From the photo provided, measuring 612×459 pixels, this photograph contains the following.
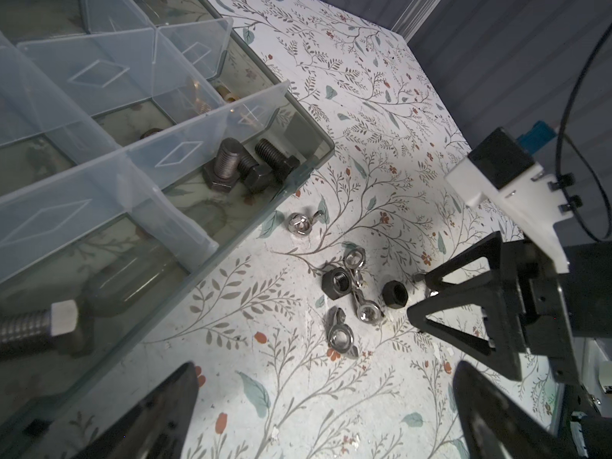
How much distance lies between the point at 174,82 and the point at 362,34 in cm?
45.2

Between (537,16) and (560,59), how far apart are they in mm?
89

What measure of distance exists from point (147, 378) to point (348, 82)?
410 mm

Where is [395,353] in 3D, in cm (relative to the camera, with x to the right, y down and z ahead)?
(8.4, 10.8, 23.4)

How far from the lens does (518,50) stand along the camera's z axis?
490mm

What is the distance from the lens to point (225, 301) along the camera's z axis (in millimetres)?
182

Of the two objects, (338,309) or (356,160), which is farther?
(356,160)

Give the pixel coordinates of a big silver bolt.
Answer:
[17,330]

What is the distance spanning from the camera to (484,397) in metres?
0.074

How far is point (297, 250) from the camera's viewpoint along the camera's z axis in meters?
0.227

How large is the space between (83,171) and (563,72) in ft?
2.328

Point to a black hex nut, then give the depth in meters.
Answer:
(394, 293), 0.259 meters

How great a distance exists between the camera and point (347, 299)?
23.3 centimetres

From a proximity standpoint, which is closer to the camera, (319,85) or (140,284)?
(140,284)

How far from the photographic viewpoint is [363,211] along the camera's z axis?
291mm

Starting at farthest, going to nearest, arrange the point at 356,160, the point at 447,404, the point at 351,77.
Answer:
the point at 351,77 → the point at 356,160 → the point at 447,404

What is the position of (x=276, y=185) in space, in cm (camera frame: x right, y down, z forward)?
(-2.6, -3.7, 23.8)

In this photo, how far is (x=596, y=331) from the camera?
0.135 m

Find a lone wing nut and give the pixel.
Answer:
[299, 222]

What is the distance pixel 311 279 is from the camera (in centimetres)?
22.3
